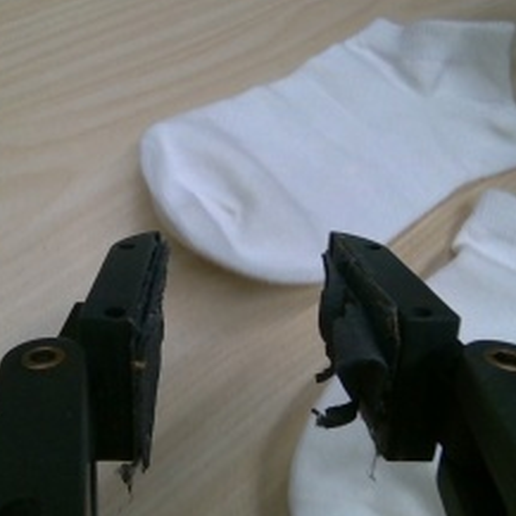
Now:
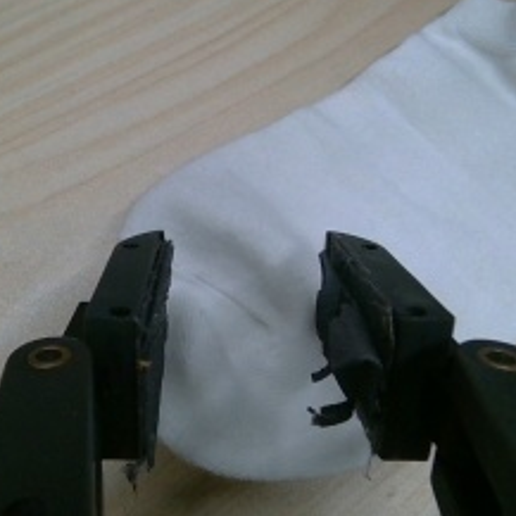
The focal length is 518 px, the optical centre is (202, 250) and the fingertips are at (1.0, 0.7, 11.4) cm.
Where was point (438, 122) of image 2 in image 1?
[352, 98]
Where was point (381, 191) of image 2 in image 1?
[312, 137]
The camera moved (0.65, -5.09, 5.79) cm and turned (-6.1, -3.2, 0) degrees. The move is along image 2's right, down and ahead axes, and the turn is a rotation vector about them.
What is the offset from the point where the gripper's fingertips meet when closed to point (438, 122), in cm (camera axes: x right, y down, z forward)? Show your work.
In image 1: (352, 98)
Lens distortion: small
With the camera's turn undone = (352, 98) rotated by (6.1, 3.2, 0) degrees = (390, 32)
Parallax in y = 32 − 122 = -90 px
Pixels from centre = 32 − 250 = -218 px
Depth = (focal length × move down − pixels from centre × move ahead) / parallax = (518 × (-5.09) − (-218) × 5.79) / (-90) = (-2636.62 − (-1262.22)) / (-90) = -1374.4 / (-90) = 15.3 cm
Right of the camera = (x − centre x) × depth / focal length = (438 − 202) × 15.3 / 518 = 7.0 cm
Down from the camera = (y − centre y) × depth / focal length = (122 − 250) × 15.3 / 518 = -3.8 cm
Offset = (right, down, depth) − fingertips = (7.0, -3.8, 15.3) − (1.0, 0.7, 11.4) = (6.0, -4.5, 3.9) cm
Between the fingers? no
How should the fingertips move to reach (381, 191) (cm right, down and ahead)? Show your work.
In image 1: (312, 137)
Lens distortion: small
With the camera's turn undone = (312, 137) rotated by (6.1, 3.2, 0) degrees = (346, 76)
Parallax in y = 76 − 191 = -115 px
Pixels from centre = 76 − 250 = -174 px
Depth = (focal length × move down − pixels from centre × move ahead) / parallax = (518 × (-5.09) − (-174) × 5.79) / (-115) = (-2636.62 − (-1007.46)) / (-115) = -1629.16 / (-115) = 14.2 cm
Right of the camera = (x − centre x) × depth / focal length = (381 − 202) × 14.2 / 518 = 4.9 cm
Down from the camera = (y − centre y) × depth / focal length = (191 − 250) × 14.2 / 518 = -1.6 cm
Offset = (right, down, depth) − fingertips = (4.9, -1.6, 14.2) − (1.0, 0.7, 11.4) = (3.9, -2.3, 2.8) cm
Between the fingers? no
